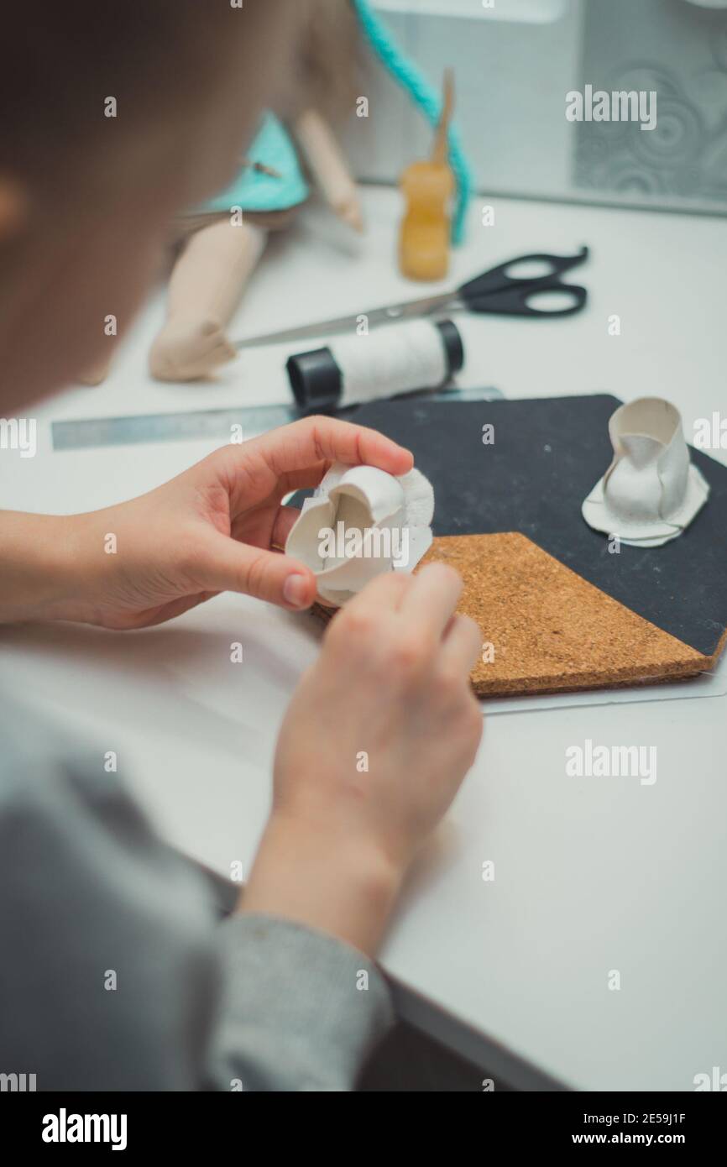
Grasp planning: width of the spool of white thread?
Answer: 1.3 inches
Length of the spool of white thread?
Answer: 3.6 inches
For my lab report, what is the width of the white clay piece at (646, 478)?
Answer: 1.8 inches
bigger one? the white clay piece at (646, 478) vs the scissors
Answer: the scissors
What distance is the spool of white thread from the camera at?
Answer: 34.6 inches
